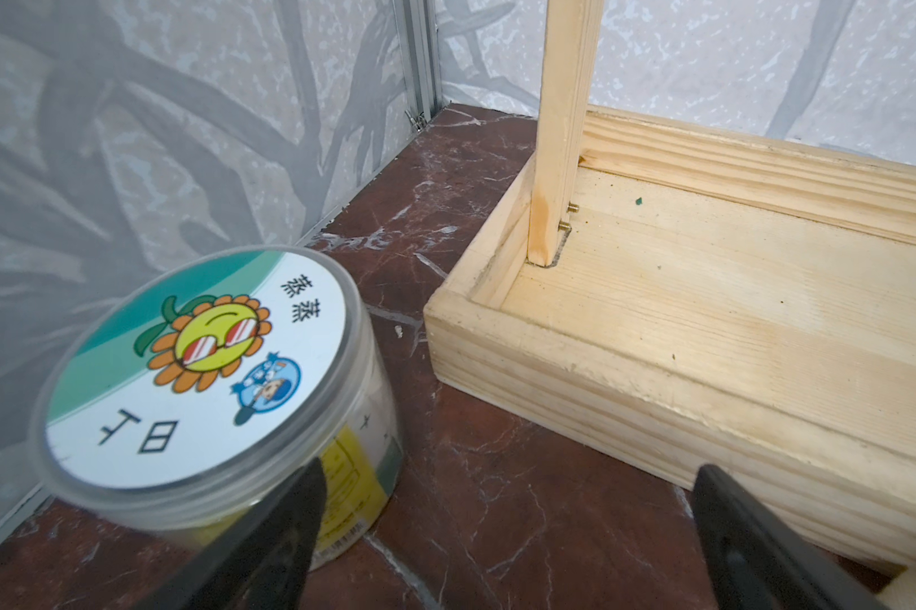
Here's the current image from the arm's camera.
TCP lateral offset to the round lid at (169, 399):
3.5 inches to the left
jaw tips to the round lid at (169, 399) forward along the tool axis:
0.5 inches
